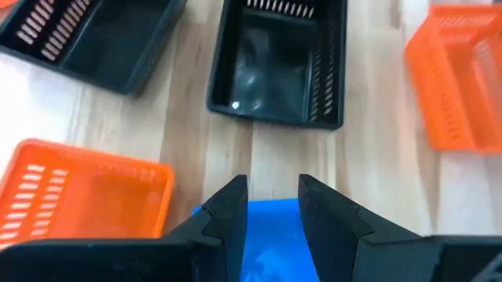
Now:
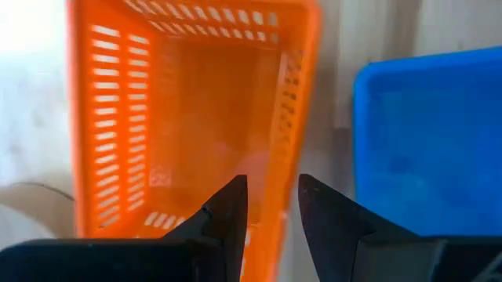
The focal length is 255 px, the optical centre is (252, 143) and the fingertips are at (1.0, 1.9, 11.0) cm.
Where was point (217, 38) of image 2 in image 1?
[118, 176]
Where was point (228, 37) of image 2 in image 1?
[126, 176]
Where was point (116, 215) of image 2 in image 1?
out of view
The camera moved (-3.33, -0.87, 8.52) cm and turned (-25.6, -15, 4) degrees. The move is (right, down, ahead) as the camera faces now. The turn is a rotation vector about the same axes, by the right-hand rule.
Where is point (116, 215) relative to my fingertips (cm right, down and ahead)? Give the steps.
In image 1: out of view, so can't triangulate
Depth ≈ 15.7 cm
Right of the camera = (x - centre x) × depth / focal length = (116 - 252) × 15.7 / 255 = -8.4 cm
Down from the camera = (y - centre y) × depth / focal length = (215 - 143) × 15.7 / 255 = 4.4 cm
From the fingertips = (right, down, depth) - fingertips = (-8.4, 4.4, 15.7) - (1.0, 1.9, 11.0) = (-9.4, 2.5, 4.7) cm
Would the fingertips close on that exact spot? no
